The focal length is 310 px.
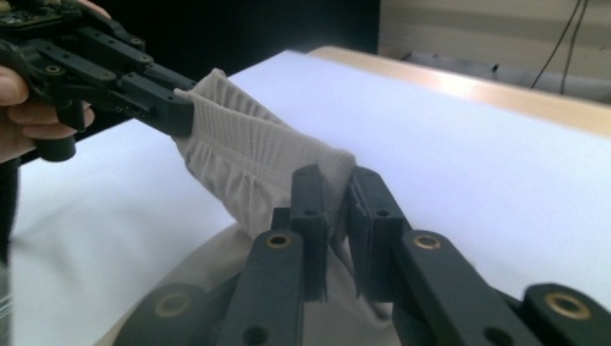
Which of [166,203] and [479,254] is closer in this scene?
[479,254]

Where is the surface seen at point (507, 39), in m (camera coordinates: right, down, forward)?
(0.831, -0.544, 1.272)

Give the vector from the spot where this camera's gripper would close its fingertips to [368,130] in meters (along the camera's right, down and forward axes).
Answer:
(0.067, -0.057, 0.263)

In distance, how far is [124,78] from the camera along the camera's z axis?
171mm

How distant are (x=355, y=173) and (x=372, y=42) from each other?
1414 mm

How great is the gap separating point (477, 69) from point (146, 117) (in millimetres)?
1820

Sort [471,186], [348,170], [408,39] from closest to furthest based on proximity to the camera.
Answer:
1. [348,170]
2. [471,186]
3. [408,39]

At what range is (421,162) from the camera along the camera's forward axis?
0.317 metres

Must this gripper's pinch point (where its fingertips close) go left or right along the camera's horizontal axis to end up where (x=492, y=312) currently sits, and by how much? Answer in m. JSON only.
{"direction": "right", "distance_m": 0.020}

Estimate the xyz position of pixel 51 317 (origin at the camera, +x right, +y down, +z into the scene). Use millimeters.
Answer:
(-199, 114, 244)

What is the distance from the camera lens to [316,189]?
91 mm

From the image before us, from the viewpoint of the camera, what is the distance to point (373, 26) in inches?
51.91

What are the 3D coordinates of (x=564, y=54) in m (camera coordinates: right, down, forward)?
(0.981, -0.448, 1.177)

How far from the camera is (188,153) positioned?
186mm

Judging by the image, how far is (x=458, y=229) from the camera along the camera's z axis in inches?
9.74

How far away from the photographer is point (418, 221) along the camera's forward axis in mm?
259

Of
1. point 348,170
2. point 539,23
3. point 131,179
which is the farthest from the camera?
point 539,23

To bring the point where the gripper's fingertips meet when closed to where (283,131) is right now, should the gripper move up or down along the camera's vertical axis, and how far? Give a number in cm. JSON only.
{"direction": "up", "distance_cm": 2.3}

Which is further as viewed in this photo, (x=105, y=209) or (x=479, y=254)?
(x=105, y=209)

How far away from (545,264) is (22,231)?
476 mm

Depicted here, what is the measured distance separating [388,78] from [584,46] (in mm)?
1151

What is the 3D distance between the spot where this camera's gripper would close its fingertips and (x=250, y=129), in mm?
53

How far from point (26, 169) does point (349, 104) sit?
1.464ft

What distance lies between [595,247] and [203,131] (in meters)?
0.276

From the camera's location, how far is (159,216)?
12.31 inches

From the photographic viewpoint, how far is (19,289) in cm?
27.0

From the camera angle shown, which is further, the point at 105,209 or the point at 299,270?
the point at 105,209
